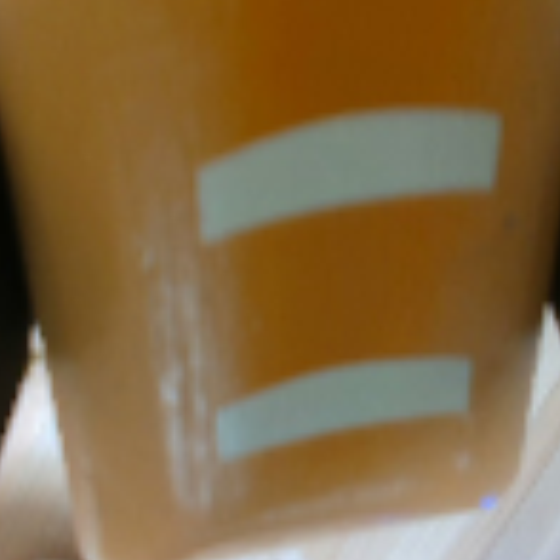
Would you say the spot at pixel (48, 454) or the spot at pixel (557, 534) is farther from the camera? the spot at pixel (557, 534)
i need the depth for the spot at pixel (545, 460) approximately 49.5 cm
How far away does the spot at pixel (54, 534) sit from the point where this was shot? approximately 43.7 cm
Find the distance between the spot at pixel (31, 482) and the camera. approximately 42.8 cm
Please report the distance between the lens and the spot at pixel (20, 448). approximately 42.3 cm
Does the gap between the lens and the spot at pixel (557, 402) exceed 20 cm? yes
